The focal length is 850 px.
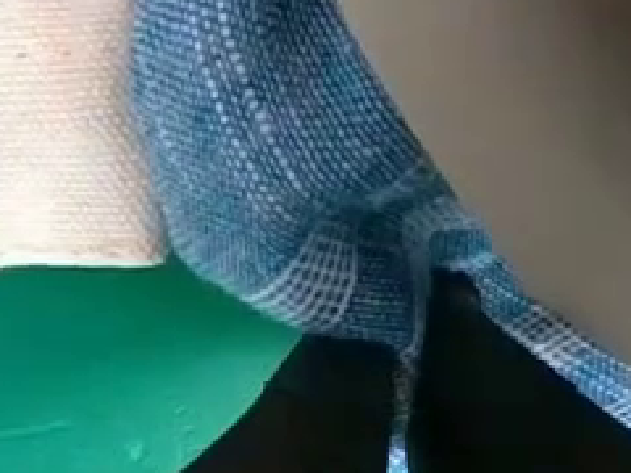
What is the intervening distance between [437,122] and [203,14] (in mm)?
27

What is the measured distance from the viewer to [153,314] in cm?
10.4

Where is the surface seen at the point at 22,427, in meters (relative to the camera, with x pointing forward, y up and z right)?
(0.104, -0.023, -0.035)

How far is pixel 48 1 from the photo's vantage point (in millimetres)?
87

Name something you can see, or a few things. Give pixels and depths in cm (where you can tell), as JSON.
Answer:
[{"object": "tan shirt", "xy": [571, 32]}, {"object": "blue cloth", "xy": [282, 187], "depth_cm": 8.8}]

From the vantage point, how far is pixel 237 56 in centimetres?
8.5

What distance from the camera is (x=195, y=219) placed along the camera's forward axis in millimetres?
92

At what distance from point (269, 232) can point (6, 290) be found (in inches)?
1.26

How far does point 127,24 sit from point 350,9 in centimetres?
2.4

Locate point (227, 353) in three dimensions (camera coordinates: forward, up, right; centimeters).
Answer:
(10.9, -1.5, -1.1)

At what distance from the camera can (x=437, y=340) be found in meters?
0.088

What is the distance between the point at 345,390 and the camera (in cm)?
7.4

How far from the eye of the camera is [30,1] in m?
0.087

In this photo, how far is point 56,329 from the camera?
0.101m

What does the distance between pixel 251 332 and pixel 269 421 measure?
4.1 cm
